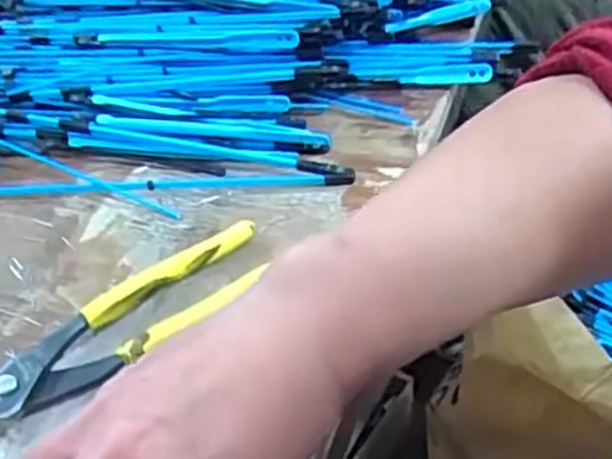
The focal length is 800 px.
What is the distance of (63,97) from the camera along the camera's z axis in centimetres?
53.6

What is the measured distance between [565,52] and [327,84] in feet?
0.798

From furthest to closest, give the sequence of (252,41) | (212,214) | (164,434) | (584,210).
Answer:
1. (252,41)
2. (212,214)
3. (584,210)
4. (164,434)

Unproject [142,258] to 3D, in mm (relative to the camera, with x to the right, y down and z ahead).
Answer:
(-89, 16, 432)

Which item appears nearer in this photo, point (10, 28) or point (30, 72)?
point (30, 72)

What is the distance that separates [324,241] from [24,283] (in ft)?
0.696

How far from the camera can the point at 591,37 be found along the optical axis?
289 mm

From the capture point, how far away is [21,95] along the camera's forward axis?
53.6 cm

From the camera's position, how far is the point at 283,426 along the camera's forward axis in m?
0.245

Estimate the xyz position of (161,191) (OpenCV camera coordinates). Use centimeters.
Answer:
(-8.6, -2.3, 47.8)

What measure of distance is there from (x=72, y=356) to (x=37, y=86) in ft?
0.805

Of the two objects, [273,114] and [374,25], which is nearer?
[273,114]

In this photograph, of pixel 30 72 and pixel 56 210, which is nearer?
pixel 56 210

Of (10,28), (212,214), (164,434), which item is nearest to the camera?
(164,434)

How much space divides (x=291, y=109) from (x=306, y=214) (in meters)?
0.093

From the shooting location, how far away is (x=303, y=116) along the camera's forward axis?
0.530 meters

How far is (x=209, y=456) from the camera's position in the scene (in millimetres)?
237

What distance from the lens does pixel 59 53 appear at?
571 mm

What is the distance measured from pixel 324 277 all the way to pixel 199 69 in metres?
0.305

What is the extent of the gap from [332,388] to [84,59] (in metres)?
0.381

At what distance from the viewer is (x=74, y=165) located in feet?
1.637

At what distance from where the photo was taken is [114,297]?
38.1 centimetres

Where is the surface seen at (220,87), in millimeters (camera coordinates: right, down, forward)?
(-56, -92, 522)
